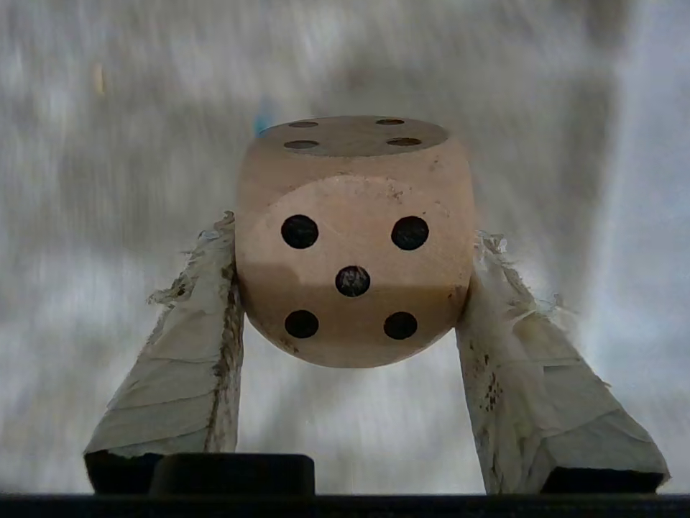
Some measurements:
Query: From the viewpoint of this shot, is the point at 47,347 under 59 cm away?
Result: Yep.
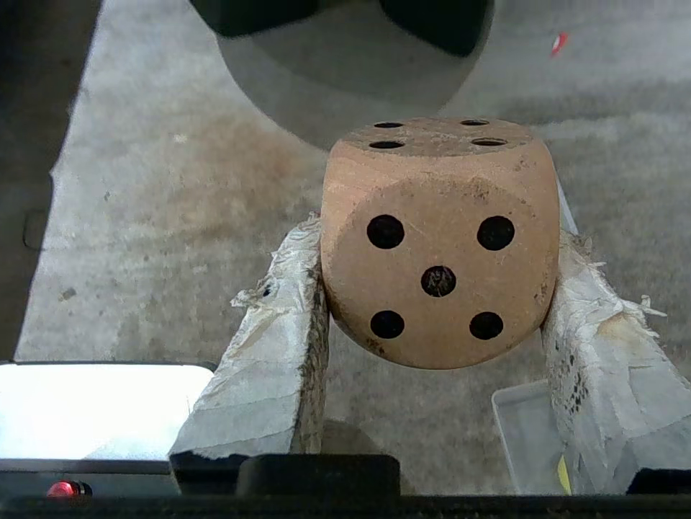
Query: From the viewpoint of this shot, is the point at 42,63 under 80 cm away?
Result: Nope.
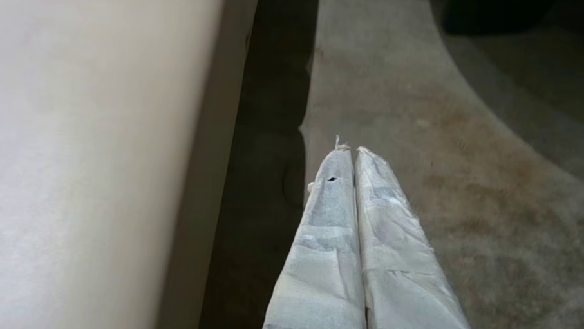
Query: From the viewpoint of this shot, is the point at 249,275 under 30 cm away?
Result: Nope.
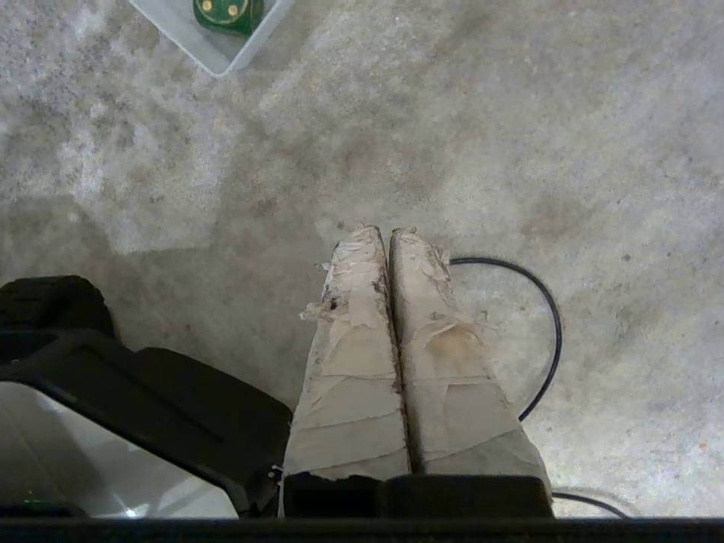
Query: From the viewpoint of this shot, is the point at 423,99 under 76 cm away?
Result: Yep.
